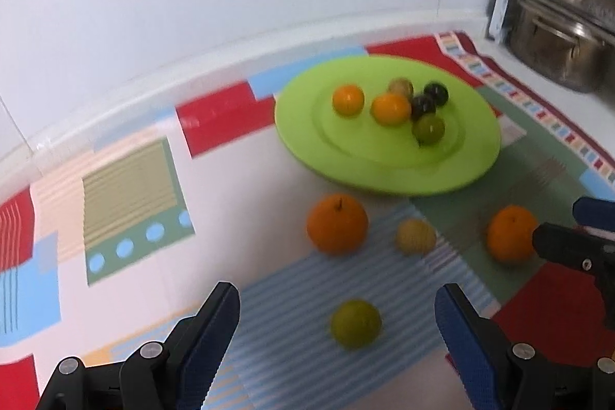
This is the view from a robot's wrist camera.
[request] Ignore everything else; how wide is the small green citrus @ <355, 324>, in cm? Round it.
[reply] ~3 centimeters
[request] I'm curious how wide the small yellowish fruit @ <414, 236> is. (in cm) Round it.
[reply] ~3 centimeters
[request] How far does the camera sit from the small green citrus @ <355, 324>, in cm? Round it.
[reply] ~16 centimeters
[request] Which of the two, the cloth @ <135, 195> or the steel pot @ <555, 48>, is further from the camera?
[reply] the steel pot
